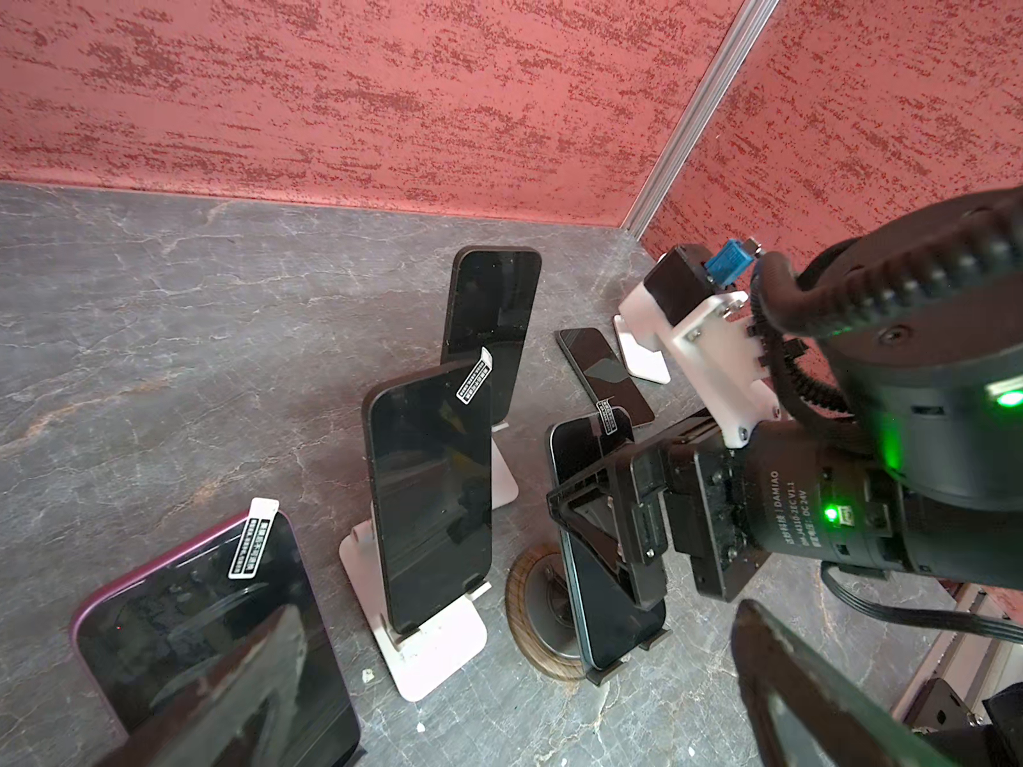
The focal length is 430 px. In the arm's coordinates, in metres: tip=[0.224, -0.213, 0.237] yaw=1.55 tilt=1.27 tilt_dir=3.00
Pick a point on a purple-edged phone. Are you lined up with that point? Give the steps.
Purple-edged phone: pixel (153, 629)
Spot straight below the gripper: (373, 762)
Error right in the picture ≈ -0.097 m
Error up in the picture ≈ 0.021 m
Picture right, in the arm's axes = (cos(yaw), sin(yaw)) = (cos(1.55), sin(1.55)) = (0.021, 1.000)
Picture up, in the arm's axes = (-sin(yaw), cos(yaw)) = (-1.000, 0.021)
Move = error right * picture right + error up * picture up = -0.097 * (0.021, 1.000) + 0.021 * (-1.000, 0.021) = (-0.023, -0.097) m
Target = tip + move = (0.224, -0.213) + (-0.023, -0.097) = (0.201, -0.310) m
Length of the move = sqrt((-0.023)^2 + (-0.097)^2) = 0.100 m
Lined up (within 0.02 m)? 0.100 >= 0.02, so no
